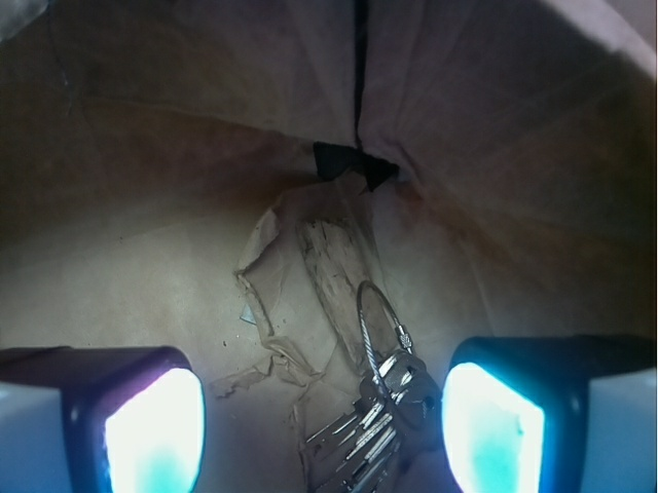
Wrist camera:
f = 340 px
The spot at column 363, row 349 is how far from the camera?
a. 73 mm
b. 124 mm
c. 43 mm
b. 124 mm
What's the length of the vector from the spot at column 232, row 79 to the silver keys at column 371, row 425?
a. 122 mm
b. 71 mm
a. 122 mm
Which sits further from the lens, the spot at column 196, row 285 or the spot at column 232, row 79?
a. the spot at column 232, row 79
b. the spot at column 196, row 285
b. the spot at column 196, row 285
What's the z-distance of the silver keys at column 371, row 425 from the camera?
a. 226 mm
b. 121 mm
b. 121 mm
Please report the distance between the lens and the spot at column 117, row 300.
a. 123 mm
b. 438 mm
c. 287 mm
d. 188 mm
a. 123 mm
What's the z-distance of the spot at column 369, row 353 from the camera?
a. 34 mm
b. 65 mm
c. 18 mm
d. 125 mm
d. 125 mm
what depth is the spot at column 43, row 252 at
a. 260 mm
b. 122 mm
b. 122 mm
